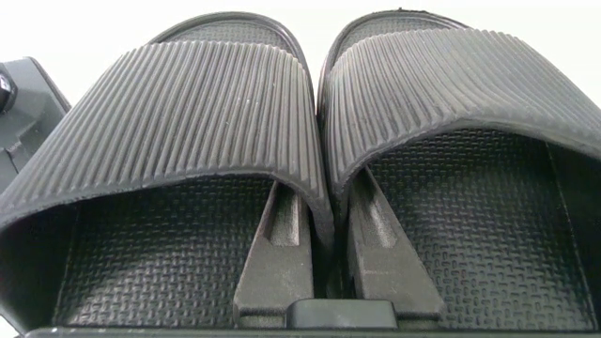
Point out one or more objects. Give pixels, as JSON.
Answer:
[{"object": "black slippers", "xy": [207, 103]}]

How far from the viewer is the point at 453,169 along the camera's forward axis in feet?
0.39
